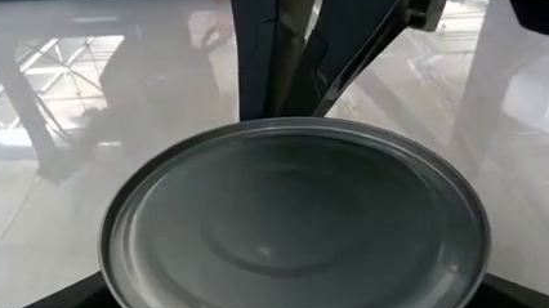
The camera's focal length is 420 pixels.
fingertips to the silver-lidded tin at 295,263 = 2.5 cm
